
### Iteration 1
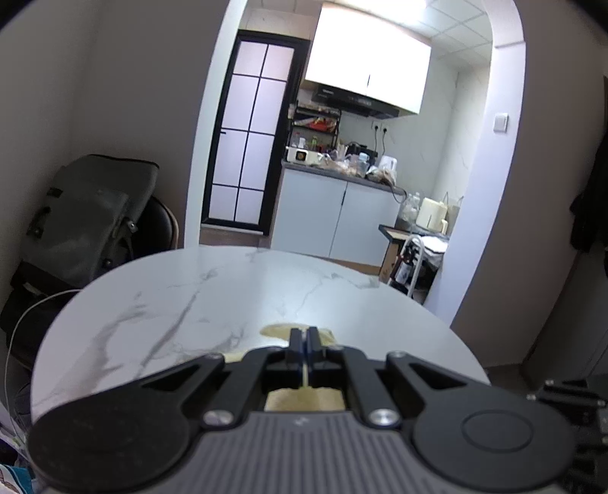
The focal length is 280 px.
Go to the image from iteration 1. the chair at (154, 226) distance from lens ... 0.72 m

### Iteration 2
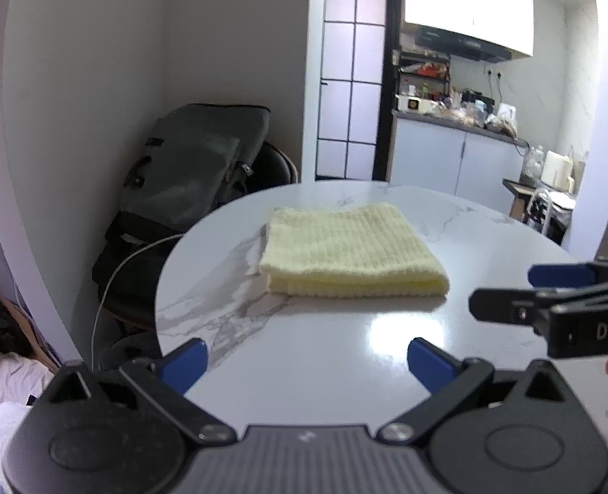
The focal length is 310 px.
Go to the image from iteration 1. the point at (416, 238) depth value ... 1.39 m
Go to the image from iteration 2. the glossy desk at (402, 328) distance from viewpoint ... 0.22 m
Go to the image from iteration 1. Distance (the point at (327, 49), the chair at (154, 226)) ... 1.96 m
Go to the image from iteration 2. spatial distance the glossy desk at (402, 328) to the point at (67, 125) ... 0.80 m
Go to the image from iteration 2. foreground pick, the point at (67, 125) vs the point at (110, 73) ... the point at (67, 125)
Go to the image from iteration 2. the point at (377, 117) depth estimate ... 2.41 m
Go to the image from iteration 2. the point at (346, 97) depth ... 2.39 m
